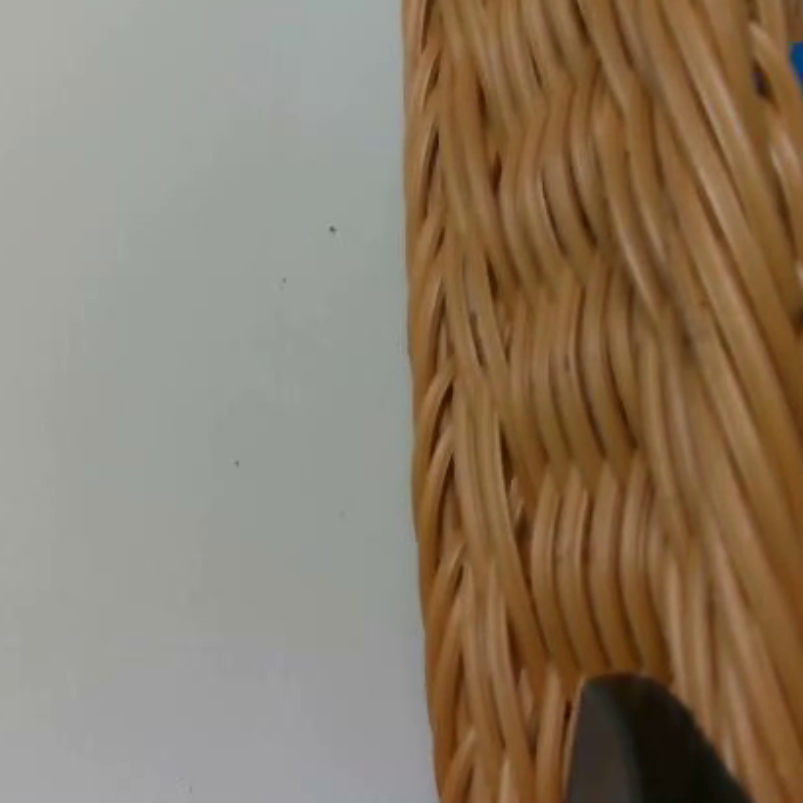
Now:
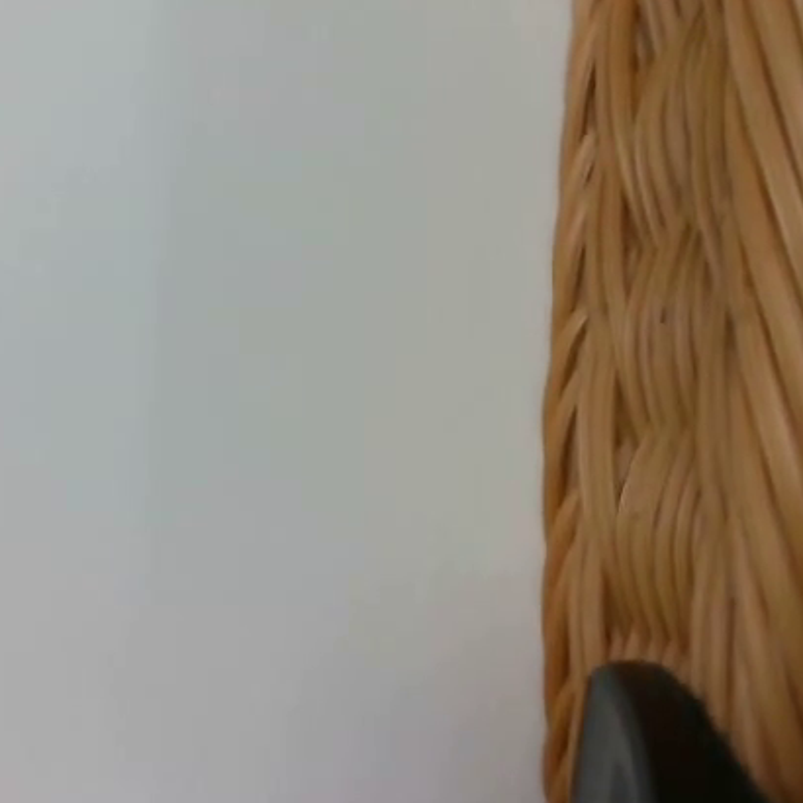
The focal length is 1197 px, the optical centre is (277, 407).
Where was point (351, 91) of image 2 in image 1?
out of view
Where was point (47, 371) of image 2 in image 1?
out of view
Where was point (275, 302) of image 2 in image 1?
[11, 69]
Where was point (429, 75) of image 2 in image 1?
out of view
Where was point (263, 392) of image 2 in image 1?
out of view
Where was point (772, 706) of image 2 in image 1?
moved
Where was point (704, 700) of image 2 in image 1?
on the gripper
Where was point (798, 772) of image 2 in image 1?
on the gripper
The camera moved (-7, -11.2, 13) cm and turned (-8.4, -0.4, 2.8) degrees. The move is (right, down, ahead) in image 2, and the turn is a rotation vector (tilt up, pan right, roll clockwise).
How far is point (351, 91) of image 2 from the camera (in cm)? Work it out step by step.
In image 1: out of view, so can't triangulate
Depth by eye ≈ 16.8 cm
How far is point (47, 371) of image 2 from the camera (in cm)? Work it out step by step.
In image 1: out of view, so can't triangulate
Depth by eye ≈ 14.8 cm
